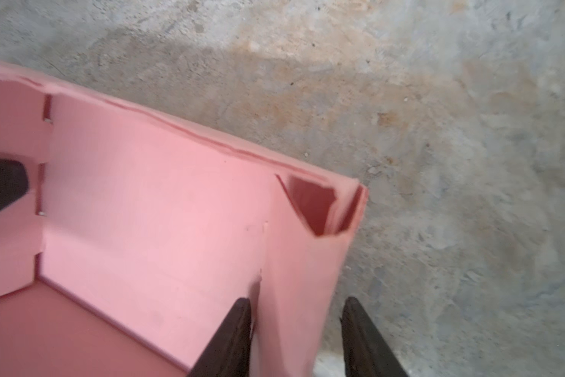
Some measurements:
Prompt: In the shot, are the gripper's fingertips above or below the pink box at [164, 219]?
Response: below

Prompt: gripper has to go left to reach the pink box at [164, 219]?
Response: yes

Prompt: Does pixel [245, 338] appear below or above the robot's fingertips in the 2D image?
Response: below

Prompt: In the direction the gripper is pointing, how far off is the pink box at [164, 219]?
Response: 32 millimeters

